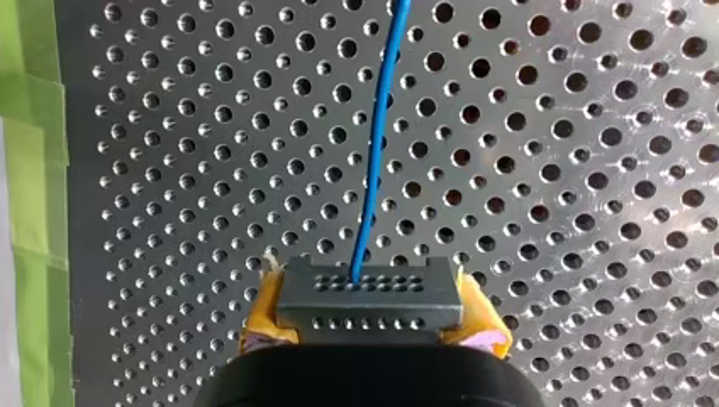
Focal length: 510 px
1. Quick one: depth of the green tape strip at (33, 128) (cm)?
28.7 cm from the camera.
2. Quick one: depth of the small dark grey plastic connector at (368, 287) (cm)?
11.9 cm from the camera.
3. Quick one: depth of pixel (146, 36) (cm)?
25.3 cm from the camera.
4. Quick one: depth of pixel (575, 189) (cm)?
23.3 cm from the camera.
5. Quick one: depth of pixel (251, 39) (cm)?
24.2 cm from the camera.
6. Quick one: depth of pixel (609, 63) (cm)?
21.4 cm from the camera.
